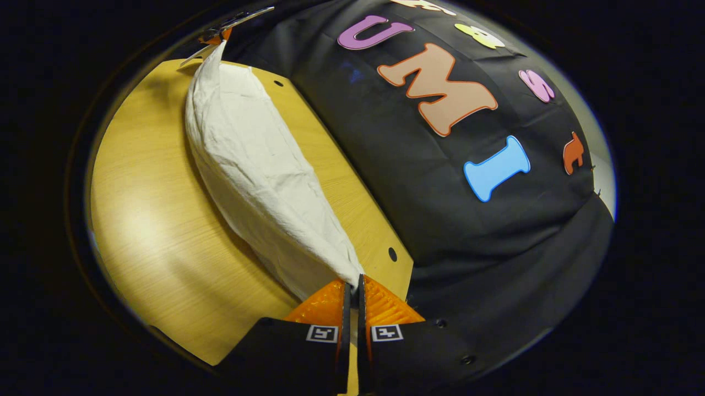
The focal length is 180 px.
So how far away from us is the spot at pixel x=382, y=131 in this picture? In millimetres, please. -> About 533 mm
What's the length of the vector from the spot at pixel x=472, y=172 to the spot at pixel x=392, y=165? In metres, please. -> About 0.268 m
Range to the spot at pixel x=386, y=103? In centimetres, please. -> About 49.6 cm
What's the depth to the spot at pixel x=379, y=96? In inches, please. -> About 19.8 in
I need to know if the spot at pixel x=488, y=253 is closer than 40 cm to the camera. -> No
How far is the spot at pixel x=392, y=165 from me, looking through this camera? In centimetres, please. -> About 55.9 cm
